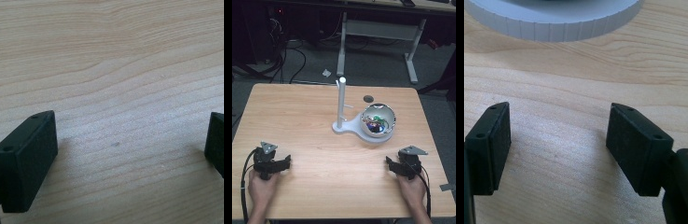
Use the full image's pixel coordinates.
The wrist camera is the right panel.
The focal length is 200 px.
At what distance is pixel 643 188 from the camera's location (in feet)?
0.250

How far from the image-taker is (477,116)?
0.354 ft

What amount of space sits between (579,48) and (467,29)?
0.085m

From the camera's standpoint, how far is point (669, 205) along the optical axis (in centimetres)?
6.9

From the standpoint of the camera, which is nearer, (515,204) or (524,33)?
(515,204)

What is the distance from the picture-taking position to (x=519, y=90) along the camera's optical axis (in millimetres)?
120

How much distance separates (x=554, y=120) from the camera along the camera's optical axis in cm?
11.4

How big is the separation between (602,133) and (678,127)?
0.141ft

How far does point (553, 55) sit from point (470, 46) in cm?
5.9

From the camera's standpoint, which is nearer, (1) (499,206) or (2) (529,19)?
(1) (499,206)

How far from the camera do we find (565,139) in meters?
0.109

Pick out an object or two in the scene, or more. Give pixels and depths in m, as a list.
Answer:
- stand [551, 23]: 0.133 m

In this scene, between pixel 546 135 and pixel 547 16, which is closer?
pixel 546 135

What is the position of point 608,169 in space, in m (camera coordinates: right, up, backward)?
(0.016, -0.029, -0.105)

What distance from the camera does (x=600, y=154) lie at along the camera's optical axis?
0.355 feet

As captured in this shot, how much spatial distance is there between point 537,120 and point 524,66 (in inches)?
1.58

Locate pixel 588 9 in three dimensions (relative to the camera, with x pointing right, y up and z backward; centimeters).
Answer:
(0.8, 7.1, -14.5)

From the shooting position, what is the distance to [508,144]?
99 mm
